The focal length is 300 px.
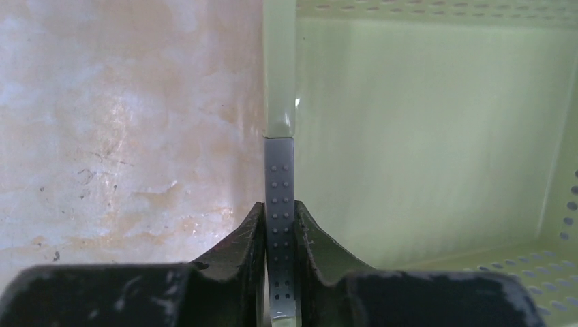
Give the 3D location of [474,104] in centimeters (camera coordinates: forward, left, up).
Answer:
(22.6, -14.3, 4.7)

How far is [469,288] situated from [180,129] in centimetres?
16.8

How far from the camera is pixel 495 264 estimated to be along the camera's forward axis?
0.816 feet

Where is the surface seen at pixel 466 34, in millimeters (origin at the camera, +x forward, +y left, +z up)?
(209, -127, 94)

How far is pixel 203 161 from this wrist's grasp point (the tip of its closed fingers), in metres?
0.063

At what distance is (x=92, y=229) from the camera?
173mm

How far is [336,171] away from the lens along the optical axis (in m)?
0.208

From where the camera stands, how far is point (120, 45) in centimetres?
15.4

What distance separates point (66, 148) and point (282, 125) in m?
0.129

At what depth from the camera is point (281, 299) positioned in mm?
116

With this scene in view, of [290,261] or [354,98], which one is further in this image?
[354,98]

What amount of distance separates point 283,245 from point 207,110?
0.327 ft

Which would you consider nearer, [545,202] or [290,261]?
[290,261]

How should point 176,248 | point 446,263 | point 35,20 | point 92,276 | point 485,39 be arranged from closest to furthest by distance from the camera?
point 92,276 < point 35,20 < point 176,248 < point 485,39 < point 446,263

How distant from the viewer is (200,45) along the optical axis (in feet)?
0.540

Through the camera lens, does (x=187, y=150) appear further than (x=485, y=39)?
No

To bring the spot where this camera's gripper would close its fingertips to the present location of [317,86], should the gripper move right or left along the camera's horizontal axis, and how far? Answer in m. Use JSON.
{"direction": "right", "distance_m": 0.022}

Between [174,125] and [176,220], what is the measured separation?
0.060m

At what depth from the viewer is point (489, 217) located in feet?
0.842

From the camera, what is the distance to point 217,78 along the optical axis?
17.2 cm

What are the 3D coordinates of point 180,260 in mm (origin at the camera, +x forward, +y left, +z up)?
(194, 72, -63)

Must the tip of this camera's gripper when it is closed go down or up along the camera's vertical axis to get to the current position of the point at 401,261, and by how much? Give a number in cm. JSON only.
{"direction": "down", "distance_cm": 5.9}

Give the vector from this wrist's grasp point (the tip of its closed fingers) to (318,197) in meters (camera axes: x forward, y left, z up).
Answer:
(0.059, -0.025, -0.002)

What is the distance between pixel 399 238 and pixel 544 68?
0.180 meters

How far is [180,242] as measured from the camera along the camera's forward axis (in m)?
0.191

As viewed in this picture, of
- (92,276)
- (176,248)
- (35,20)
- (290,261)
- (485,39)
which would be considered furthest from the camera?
(485,39)

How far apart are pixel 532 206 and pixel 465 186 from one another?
0.085m
